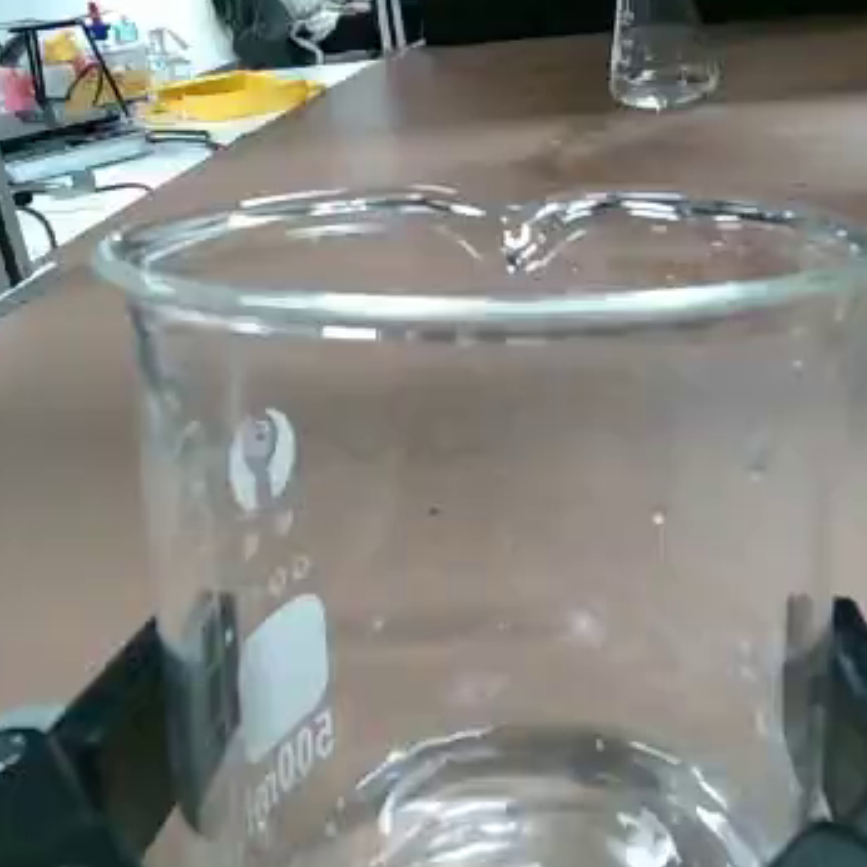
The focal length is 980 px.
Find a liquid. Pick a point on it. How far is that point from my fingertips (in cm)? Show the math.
Where the fingertips would meet: at (519, 609), depth ≈ 15.6 cm
Liquid: at (507, 805), depth ≈ 12.7 cm
Ahead = object depth - fingertip depth = 12.7 - 15.6 = -2.9 cm
Right of the fingertips ≈ 0.0 cm
Down from the fingertips ≈ 1.6 cm
Total distance = √(ahead² + right² + down²) = √((-2.9)² + 0.0² + 1.6²) = 3.3 cm
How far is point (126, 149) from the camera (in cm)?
92.4
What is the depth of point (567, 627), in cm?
12.9
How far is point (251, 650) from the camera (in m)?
0.13
